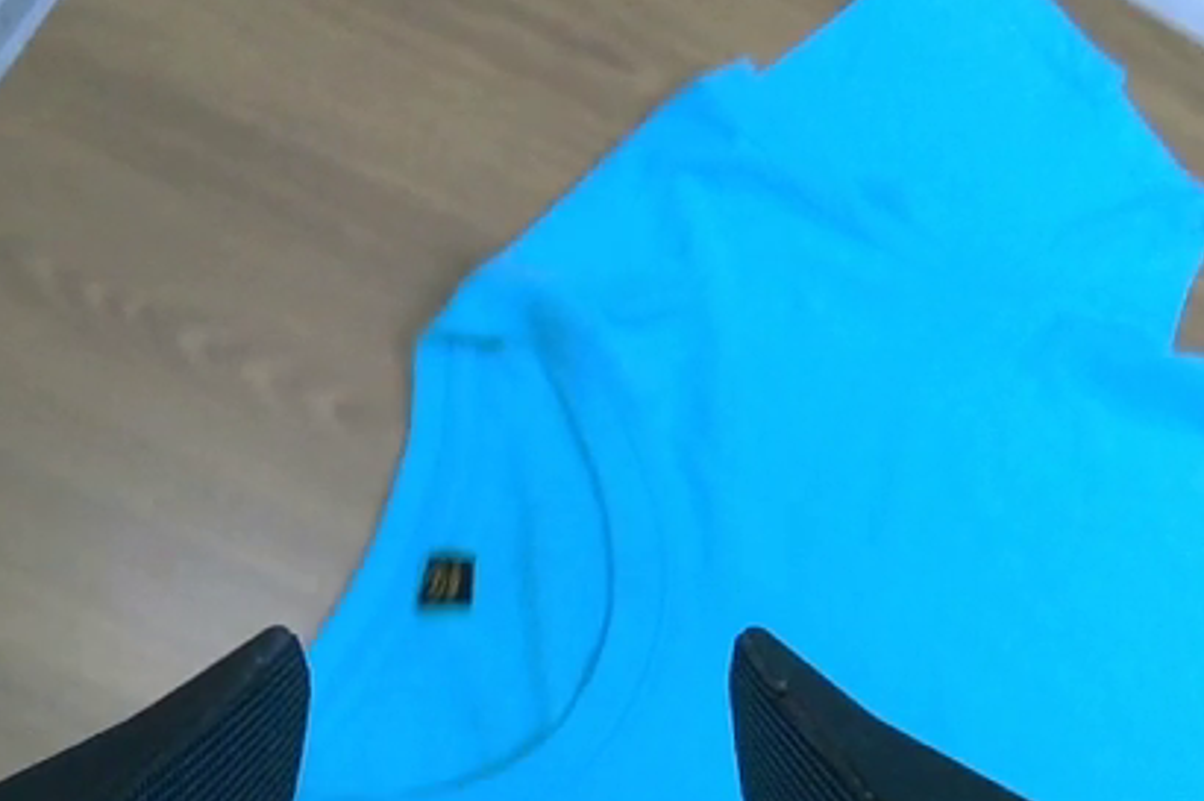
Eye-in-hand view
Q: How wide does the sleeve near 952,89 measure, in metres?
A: Approximately 0.165 m
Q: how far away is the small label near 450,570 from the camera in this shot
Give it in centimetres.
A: Approximately 36.1 cm
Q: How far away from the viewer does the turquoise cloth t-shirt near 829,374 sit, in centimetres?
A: Approximately 40.4 cm
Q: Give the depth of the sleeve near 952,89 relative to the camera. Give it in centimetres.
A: Approximately 44.2 cm
